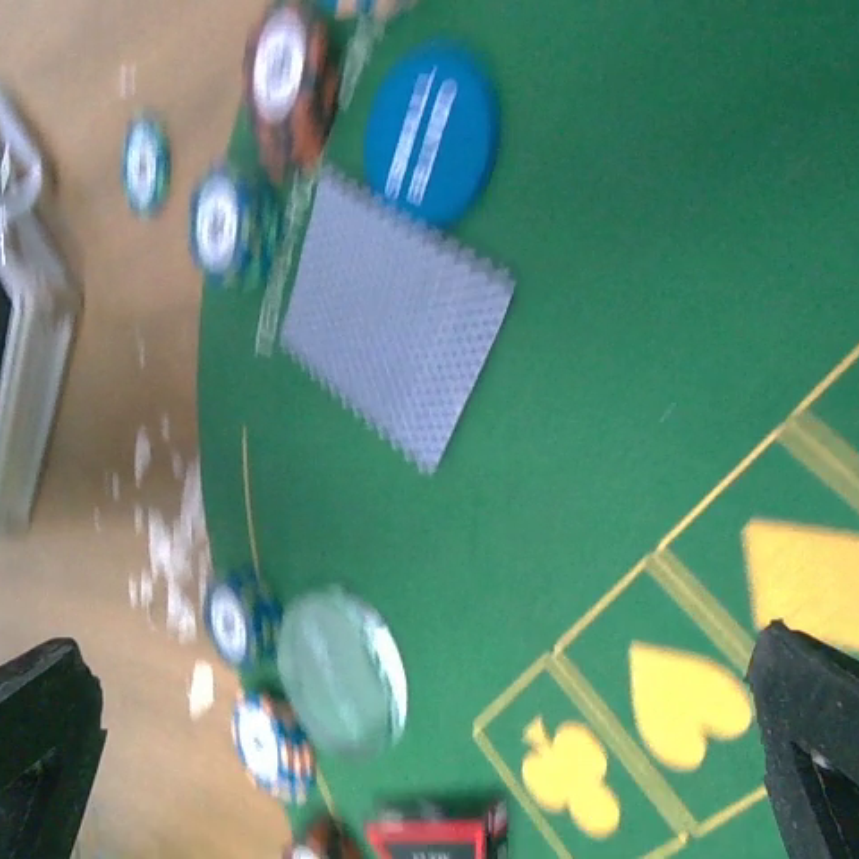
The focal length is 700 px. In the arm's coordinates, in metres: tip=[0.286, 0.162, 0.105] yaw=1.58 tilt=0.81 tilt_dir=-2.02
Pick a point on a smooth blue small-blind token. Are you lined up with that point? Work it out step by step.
Smooth blue small-blind token: pixel (433, 117)
Spot straight below the gripper: (697, 532)
Offset right in the picture ≈ -0.074 m
Offset up in the picture ≈ 0.107 m
Picture right, in the arm's axes = (cos(yaw), sin(yaw)) = (cos(1.58), sin(1.58)) = (-0.009, 1.000)
Picture up, in the arm's axes = (-sin(yaw), cos(yaw)) = (-1.000, -0.009)
Move = offset right · picture right + offset up · picture up = -0.074 · (-0.009, 1.000) + 0.107 · (-1.000, -0.009) = (-0.106, -0.075) m
Target = tip + move = (0.286, 0.162) + (-0.106, -0.075) = (0.180, 0.087) m
Length of the move = √((-0.106)² + (-0.075)²) = 0.130 m
Lined up (within 0.02 m)? 0.130 ≥ 0.02, so no
